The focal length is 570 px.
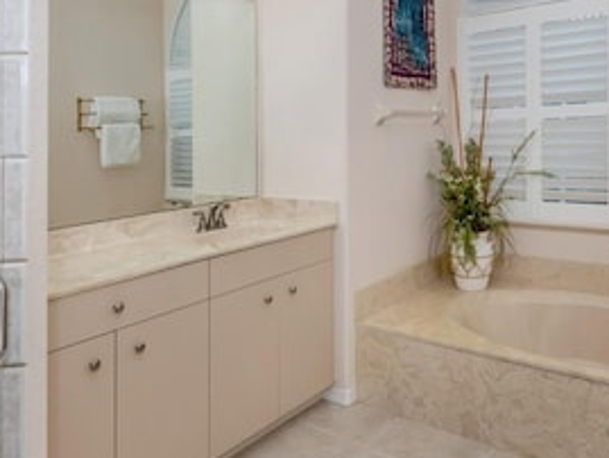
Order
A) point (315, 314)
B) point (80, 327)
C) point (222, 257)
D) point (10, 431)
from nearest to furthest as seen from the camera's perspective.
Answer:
point (10, 431)
point (80, 327)
point (222, 257)
point (315, 314)

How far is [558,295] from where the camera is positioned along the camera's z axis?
2775mm

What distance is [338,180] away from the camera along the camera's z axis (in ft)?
8.48

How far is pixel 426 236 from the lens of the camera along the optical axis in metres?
3.06

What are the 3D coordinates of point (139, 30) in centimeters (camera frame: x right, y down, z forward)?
(-65, -82, 235)

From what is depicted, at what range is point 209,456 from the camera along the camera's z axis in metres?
2.29

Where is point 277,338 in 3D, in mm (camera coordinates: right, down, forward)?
(-75, 402, 2468)

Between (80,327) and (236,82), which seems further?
(236,82)

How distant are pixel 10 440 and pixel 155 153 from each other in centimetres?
125

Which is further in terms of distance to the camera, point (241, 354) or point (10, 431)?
point (241, 354)

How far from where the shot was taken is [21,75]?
1330mm

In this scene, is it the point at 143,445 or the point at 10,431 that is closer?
the point at 10,431

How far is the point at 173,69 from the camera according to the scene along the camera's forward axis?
2486 mm

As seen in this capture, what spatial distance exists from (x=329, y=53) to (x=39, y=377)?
163cm

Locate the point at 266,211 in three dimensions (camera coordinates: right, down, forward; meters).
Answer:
(-0.16, -0.11, 2.85)

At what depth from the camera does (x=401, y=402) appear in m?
2.61

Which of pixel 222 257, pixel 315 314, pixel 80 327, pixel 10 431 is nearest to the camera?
pixel 10 431

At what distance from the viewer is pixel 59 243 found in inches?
90.2

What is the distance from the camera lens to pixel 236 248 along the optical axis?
7.37 ft

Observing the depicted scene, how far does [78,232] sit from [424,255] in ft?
5.35

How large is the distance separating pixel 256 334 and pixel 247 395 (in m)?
0.22

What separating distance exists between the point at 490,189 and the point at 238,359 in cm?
156

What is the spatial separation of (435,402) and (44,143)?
181cm
